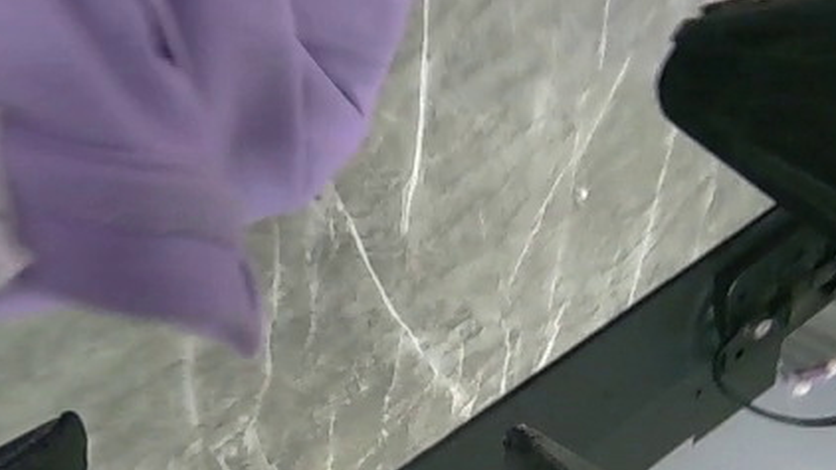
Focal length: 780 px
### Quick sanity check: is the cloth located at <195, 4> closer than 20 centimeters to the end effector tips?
yes

